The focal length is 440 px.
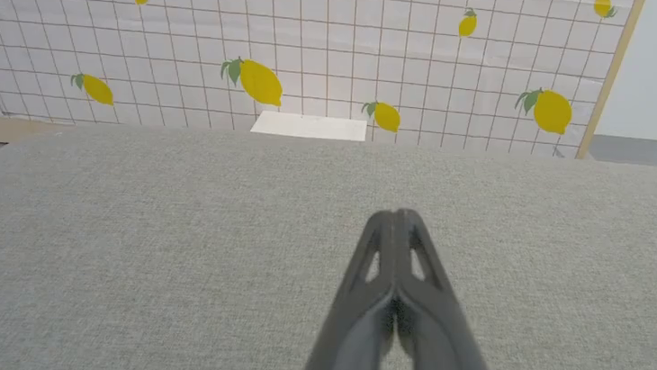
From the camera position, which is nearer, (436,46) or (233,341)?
(233,341)

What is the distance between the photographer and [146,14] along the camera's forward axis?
87.5 cm

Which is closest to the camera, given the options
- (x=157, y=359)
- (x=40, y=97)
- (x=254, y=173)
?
(x=157, y=359)

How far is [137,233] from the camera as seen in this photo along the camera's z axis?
29.3cm

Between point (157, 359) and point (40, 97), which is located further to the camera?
point (40, 97)

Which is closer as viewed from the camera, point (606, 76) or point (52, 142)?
point (52, 142)

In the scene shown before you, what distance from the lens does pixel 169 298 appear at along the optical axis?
0.804ft

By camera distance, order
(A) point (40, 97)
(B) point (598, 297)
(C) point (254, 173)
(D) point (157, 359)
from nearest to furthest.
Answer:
(D) point (157, 359) → (B) point (598, 297) → (C) point (254, 173) → (A) point (40, 97)

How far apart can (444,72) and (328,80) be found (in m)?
0.23

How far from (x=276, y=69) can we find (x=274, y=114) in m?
0.10

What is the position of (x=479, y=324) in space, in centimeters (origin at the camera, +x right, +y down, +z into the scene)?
(8.0, 7.4, 22.7)

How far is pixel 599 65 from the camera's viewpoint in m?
0.80

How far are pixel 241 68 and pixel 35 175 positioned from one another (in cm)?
60.1

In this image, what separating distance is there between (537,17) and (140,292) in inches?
31.60

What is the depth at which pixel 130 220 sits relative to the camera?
0.30m

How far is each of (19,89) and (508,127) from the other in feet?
3.42

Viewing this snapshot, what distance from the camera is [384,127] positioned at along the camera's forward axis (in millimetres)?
940

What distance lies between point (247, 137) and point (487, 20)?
0.59 m

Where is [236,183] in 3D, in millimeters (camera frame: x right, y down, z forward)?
(-69, -2, 346)

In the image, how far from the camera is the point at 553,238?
288 mm

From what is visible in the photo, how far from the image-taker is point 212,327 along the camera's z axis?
22.7 cm

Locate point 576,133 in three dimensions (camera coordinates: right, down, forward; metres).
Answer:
(0.523, -0.111, 0.885)

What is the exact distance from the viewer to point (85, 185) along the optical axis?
1.128 feet
